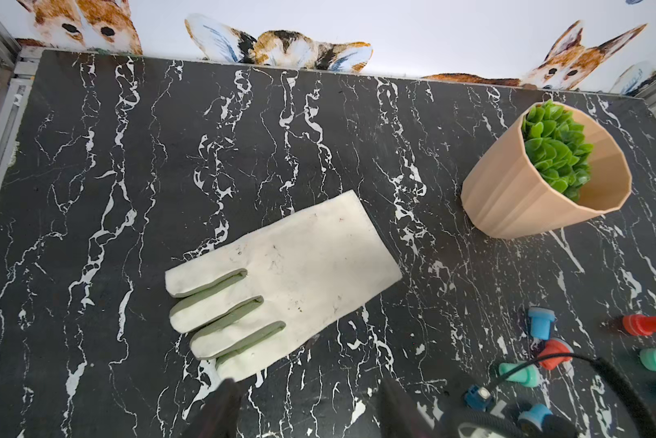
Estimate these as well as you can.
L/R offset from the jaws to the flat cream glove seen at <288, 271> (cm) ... 2.7 to the left
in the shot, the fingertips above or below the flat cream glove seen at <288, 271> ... below
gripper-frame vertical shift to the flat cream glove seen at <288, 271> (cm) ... 8.8 down
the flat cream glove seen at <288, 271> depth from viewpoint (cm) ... 32.0
